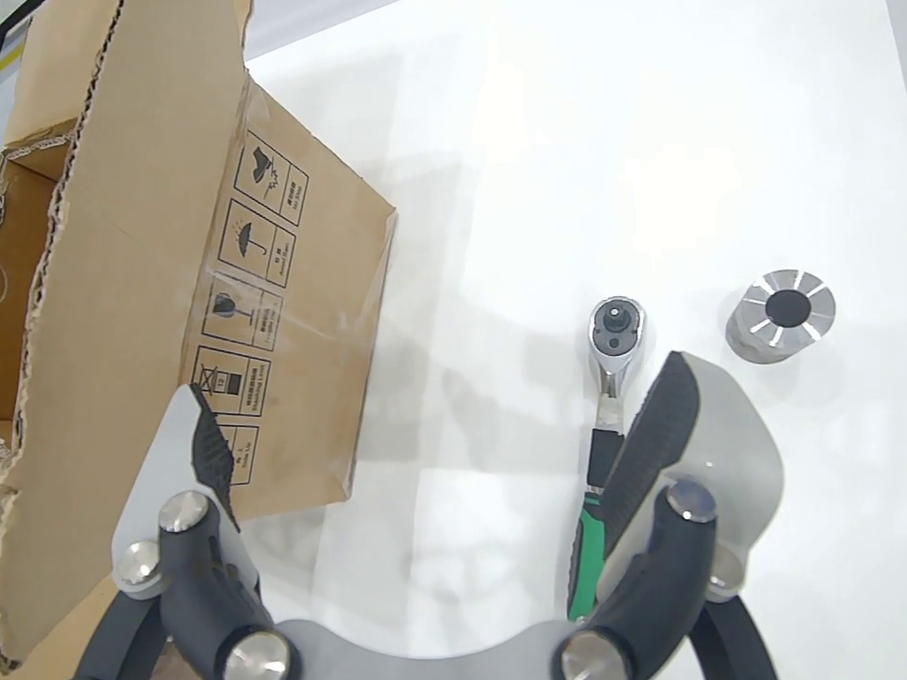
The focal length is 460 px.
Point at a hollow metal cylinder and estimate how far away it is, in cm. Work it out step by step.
Location: (786, 309)
Endpoints: (758, 279), (798, 352)
Span in the image = sqrt((798 - 758)^2 + (352 - 279)^2) = 83 px
Physical span ≈ 3.8 cm
Distance from the camera = focal length * physical span / span in the image = 460 * 3.8 / 83 = 21.1 cm
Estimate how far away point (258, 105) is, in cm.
22.7
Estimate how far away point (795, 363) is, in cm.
23.9
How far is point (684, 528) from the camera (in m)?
0.072
